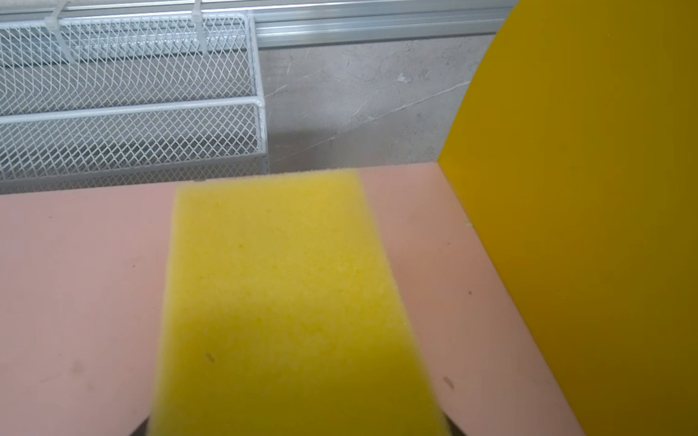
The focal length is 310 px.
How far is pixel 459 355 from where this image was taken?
0.380 feet

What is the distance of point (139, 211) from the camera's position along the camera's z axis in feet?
0.437

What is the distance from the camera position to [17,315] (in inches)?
3.79

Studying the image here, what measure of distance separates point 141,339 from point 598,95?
160mm

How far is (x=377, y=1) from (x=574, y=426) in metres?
0.297

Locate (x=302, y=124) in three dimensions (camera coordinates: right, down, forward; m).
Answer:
(-0.057, -0.101, 0.361)

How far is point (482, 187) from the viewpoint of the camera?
148 millimetres

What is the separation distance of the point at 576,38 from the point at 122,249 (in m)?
0.175

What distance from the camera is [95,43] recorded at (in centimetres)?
22.6

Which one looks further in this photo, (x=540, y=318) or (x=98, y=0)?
(x=98, y=0)

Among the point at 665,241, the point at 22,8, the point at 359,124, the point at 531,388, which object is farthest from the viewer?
the point at 359,124

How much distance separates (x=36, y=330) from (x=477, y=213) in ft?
0.604

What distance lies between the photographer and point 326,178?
0.321ft

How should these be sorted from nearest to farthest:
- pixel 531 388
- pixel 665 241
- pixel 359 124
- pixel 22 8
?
1. pixel 665 241
2. pixel 531 388
3. pixel 22 8
4. pixel 359 124

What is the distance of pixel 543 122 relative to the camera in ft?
0.389

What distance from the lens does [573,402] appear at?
0.360ft

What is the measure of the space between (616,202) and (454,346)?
6.2 centimetres

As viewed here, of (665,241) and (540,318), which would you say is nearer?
(665,241)

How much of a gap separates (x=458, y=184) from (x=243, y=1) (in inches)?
8.88

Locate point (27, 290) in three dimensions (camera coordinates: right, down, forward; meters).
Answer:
(-0.127, 0.027, 0.102)

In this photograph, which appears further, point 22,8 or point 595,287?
point 22,8

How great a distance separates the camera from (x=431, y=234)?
14.9cm

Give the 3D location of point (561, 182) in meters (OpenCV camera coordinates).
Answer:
(0.066, -0.010, 0.112)
